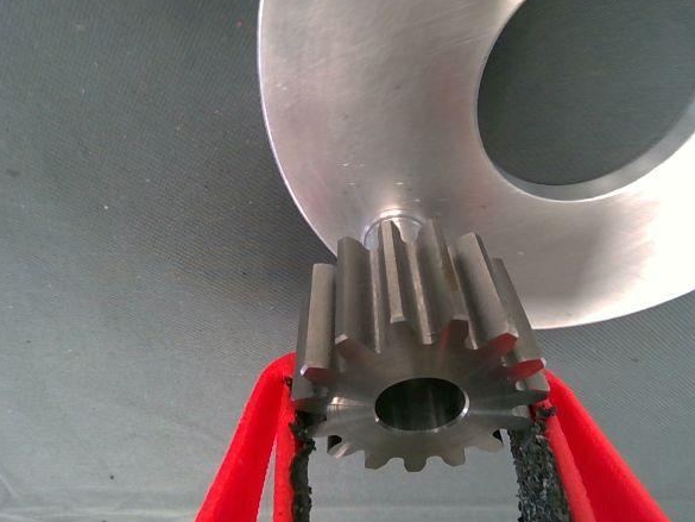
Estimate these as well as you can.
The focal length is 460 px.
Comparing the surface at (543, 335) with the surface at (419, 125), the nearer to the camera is the surface at (419, 125).
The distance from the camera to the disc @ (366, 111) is 9.6cm.
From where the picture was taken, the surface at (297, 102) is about 9.5cm away.
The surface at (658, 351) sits 14.5cm from the camera.
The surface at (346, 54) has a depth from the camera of 9.0cm.
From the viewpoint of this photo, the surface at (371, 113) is 9.6cm away.
